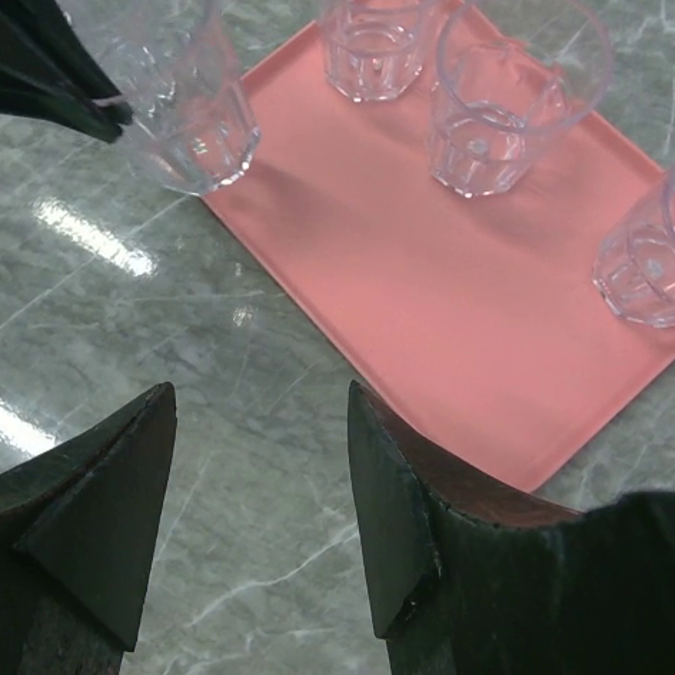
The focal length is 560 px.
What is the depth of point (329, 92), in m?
0.377
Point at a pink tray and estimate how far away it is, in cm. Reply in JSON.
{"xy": [462, 303], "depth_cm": 33.9}
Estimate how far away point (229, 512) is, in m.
0.325
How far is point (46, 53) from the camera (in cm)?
19.8
